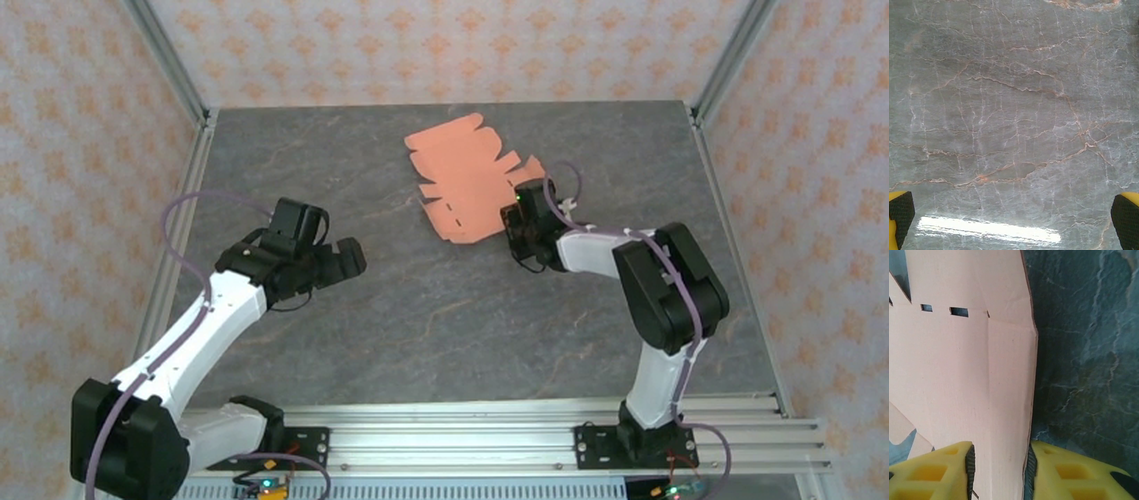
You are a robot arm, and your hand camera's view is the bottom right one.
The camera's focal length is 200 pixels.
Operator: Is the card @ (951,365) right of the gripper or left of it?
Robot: left
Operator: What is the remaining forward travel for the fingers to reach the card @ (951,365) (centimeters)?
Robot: about 7.4 centimeters
